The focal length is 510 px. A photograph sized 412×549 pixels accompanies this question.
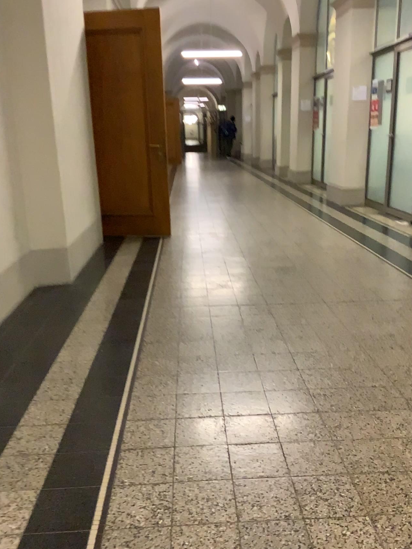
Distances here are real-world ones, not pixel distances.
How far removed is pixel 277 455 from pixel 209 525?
0.41 meters

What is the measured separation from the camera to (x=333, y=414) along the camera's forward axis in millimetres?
2099

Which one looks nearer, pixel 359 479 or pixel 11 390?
pixel 359 479

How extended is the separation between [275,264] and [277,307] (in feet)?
3.35

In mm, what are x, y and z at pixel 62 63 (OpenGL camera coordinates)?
(-1180, 1733, -4225)

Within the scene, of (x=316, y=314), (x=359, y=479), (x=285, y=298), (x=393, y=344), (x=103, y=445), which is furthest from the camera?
(x=285, y=298)

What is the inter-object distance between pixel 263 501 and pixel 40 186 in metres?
2.96

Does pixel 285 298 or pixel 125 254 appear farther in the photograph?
pixel 125 254

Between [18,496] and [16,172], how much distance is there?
260cm

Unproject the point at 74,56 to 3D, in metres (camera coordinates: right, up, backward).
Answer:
(-1.16, 1.93, -4.54)

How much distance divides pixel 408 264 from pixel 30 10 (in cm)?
343

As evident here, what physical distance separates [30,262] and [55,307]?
571 mm

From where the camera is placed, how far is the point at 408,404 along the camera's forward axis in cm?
216

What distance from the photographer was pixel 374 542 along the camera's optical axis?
1.46 meters

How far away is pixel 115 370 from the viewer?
100 inches

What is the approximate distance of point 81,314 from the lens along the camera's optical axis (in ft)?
10.8

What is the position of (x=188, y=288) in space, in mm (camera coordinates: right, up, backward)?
(-131, -103, -3761)

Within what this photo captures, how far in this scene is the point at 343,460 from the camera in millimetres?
1808

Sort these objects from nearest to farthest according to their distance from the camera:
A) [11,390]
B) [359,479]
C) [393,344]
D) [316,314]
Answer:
[359,479] → [11,390] → [393,344] → [316,314]

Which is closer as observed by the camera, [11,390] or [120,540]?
[120,540]

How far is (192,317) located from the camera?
3.21m

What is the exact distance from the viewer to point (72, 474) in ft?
5.80

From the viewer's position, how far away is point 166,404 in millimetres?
2219
